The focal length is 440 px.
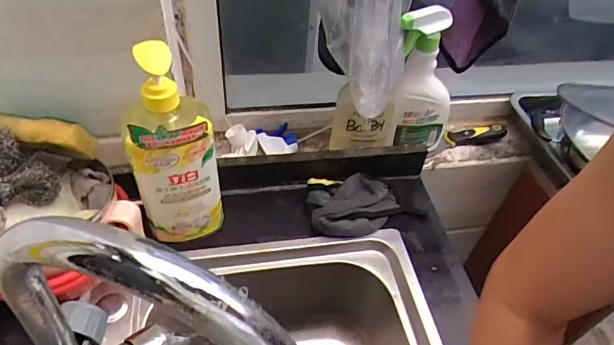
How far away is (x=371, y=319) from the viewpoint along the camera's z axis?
24.62 inches

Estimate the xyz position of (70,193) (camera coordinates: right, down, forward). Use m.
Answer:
(-0.283, 0.025, 0.530)

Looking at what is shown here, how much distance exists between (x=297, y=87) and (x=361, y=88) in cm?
33.6

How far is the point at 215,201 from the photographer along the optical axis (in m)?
0.557

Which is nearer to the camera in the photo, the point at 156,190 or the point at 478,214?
the point at 156,190

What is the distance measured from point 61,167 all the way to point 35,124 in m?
0.084

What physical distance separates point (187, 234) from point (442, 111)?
41.9cm

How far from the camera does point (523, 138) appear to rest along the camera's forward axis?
0.790 m

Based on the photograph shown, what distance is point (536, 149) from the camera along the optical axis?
75.6cm

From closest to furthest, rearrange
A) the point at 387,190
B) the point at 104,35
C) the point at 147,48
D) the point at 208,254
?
the point at 147,48 → the point at 104,35 → the point at 208,254 → the point at 387,190

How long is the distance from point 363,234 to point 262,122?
0.873 feet

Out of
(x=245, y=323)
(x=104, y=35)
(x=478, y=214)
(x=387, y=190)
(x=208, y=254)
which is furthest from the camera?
(x=478, y=214)

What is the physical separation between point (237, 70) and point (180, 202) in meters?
0.646

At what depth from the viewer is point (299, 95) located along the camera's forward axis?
902 mm

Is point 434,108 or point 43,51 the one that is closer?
point 43,51

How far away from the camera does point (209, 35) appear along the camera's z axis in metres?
0.587

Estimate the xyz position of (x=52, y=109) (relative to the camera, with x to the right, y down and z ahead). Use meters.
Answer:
(-0.301, -0.074, 0.522)

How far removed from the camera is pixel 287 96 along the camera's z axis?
35.46 inches

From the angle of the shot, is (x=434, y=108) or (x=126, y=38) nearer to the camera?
(x=126, y=38)

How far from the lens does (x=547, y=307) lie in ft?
1.168

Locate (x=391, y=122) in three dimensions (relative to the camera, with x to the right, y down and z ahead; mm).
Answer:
(127, -76, 667)

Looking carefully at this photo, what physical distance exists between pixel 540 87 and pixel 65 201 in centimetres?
98.4

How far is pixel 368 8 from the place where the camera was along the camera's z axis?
0.529 metres
